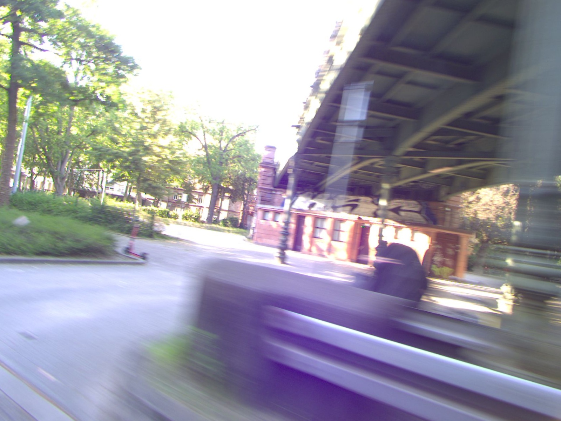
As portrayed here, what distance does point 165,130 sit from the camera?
19.8 m

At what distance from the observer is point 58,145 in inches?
1151

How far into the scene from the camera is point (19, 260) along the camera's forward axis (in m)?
7.19

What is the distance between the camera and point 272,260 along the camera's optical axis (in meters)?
16.1

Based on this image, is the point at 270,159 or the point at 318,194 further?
the point at 270,159

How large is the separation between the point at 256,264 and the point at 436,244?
10.9m

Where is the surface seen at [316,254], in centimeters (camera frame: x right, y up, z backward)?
(232, -273, -2201)

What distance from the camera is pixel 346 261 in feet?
68.6

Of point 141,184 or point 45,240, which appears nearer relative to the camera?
point 45,240

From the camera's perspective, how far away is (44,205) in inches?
840

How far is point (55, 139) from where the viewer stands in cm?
2766

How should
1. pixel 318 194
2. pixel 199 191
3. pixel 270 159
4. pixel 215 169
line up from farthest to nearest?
pixel 199 191
pixel 215 169
pixel 270 159
pixel 318 194

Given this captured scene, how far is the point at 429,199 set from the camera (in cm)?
2366

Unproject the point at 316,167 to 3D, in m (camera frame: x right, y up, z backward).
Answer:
(2.42, 2.74, -23.22)

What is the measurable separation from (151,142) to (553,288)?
1979 cm

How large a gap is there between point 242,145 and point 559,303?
42.1m

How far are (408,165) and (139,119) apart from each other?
47.7 feet

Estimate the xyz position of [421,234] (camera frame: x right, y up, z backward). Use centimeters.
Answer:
(785, -131, -1908)

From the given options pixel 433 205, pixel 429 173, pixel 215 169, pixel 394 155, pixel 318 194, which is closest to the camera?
pixel 394 155

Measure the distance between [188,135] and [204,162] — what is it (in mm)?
6680

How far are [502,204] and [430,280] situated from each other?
2549cm

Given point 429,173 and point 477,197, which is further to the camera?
point 477,197

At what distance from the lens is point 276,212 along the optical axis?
963 inches
